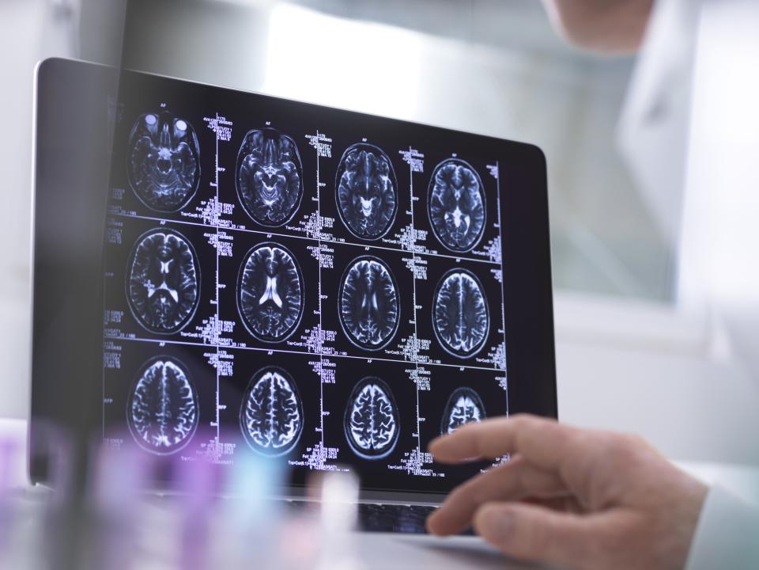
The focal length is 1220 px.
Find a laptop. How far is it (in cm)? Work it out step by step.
Pixel: (278, 285)
Edges: (37, 233), (551, 340)
Size in pixels = √((551 − 37)² + (340 − 233)²) = 525 px
Real size ≈ 33.5 cm
Depth = focal length × real size / size in pixels = 1220 × 33.5 / 525 = 77.8 cm
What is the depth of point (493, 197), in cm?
87.3
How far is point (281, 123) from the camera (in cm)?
81.2
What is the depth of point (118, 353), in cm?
73.1
